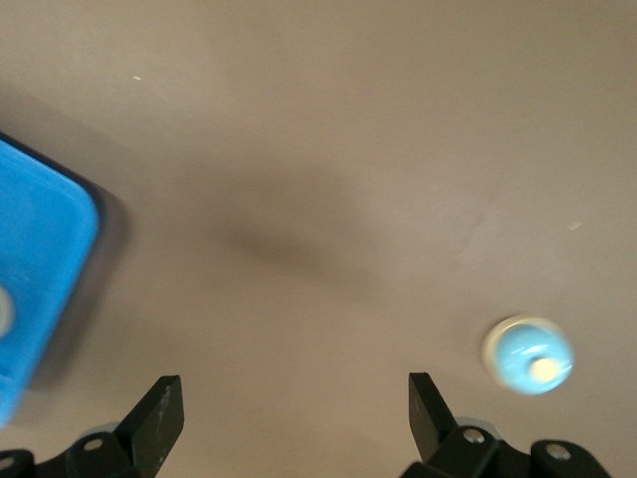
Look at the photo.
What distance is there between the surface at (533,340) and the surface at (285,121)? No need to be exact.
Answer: 27 centimeters.
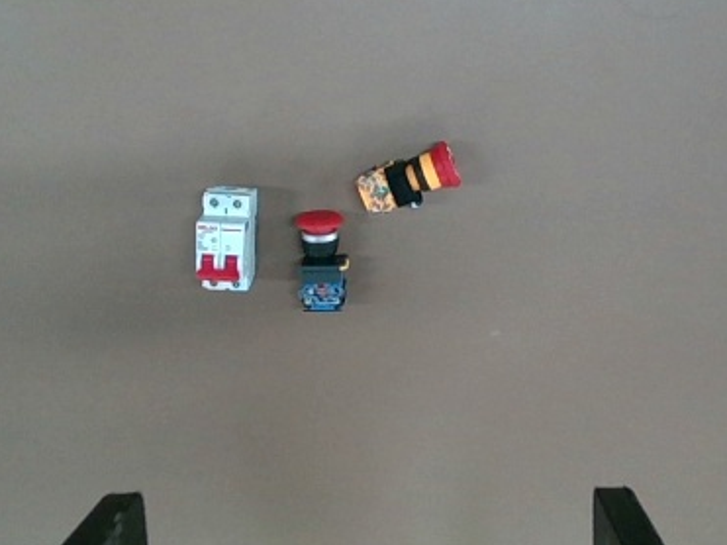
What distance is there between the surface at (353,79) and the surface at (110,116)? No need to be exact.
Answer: 20 centimeters.
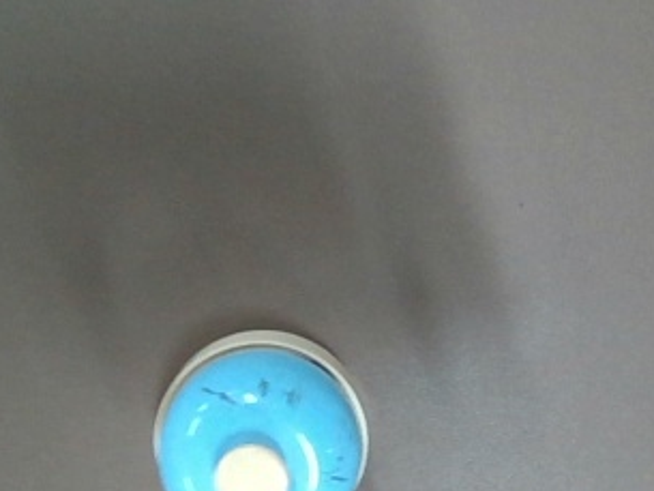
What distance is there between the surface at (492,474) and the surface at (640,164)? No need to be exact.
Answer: 11 centimeters.
